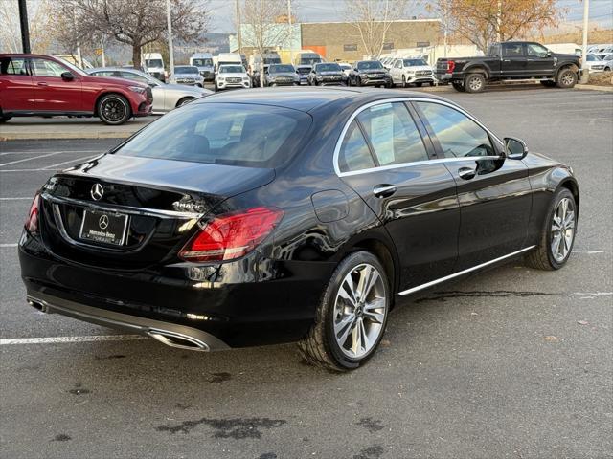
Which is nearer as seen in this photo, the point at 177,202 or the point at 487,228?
the point at 177,202

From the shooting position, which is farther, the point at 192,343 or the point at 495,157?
the point at 495,157

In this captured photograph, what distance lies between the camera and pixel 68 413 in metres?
3.90

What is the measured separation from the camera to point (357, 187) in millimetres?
4453

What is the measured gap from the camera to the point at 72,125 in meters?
20.7

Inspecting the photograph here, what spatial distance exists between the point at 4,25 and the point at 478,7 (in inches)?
1471

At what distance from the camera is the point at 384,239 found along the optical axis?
14.9 ft

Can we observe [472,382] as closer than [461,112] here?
Yes

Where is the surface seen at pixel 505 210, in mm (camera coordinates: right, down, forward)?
(1507, -142, 5703)

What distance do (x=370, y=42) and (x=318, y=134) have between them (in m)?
61.2

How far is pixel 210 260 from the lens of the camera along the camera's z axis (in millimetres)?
3785

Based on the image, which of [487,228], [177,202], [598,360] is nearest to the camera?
[177,202]

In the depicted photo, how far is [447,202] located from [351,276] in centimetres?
108

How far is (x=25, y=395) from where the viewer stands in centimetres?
412

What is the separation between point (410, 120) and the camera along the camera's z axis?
5152 millimetres

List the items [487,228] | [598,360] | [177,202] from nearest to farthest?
1. [177,202]
2. [598,360]
3. [487,228]

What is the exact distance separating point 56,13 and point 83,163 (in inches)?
1956

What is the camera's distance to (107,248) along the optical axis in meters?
3.96

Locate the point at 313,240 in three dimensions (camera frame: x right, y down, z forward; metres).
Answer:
(0.04, 0.06, 4.09)

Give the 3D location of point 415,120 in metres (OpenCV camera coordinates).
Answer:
(0.75, -0.75, 5.18)

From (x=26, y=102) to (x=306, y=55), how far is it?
30266 mm

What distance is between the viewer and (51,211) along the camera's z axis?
4.24 meters

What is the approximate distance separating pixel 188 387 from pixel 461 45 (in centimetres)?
7916
